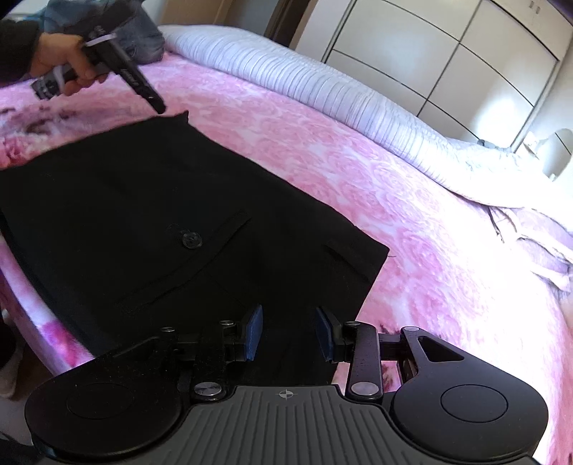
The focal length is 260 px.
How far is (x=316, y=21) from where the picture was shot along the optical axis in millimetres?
1585

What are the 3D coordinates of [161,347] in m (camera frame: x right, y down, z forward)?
(-0.037, 0.030, 0.073)

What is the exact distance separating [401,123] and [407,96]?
1539 mm

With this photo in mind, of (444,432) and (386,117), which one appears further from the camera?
(386,117)

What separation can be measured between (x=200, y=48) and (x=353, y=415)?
39.95 inches

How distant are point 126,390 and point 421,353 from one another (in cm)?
8.3

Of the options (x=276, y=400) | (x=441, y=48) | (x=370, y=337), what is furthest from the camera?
(x=441, y=48)

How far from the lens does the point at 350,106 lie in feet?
2.20

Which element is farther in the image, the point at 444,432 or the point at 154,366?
the point at 154,366

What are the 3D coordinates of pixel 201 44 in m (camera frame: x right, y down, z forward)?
(-0.277, -0.709, 0.686)

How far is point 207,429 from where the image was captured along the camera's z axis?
0.143 feet

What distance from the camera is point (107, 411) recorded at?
0.04 metres

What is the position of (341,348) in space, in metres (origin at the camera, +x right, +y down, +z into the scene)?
(0.022, 0.036, 0.093)

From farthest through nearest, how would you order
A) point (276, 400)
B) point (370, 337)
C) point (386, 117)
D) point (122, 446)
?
1. point (386, 117)
2. point (370, 337)
3. point (276, 400)
4. point (122, 446)

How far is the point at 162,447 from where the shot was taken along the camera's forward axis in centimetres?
3.7

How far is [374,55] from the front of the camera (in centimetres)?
162.8

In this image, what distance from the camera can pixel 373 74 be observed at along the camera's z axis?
1.73m

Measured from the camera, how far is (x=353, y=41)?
1.61 m

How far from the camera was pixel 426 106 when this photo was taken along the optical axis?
1707 millimetres

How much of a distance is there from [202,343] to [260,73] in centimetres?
84.2

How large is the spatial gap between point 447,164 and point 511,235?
0.30 meters

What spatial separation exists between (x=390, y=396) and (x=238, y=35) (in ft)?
3.41
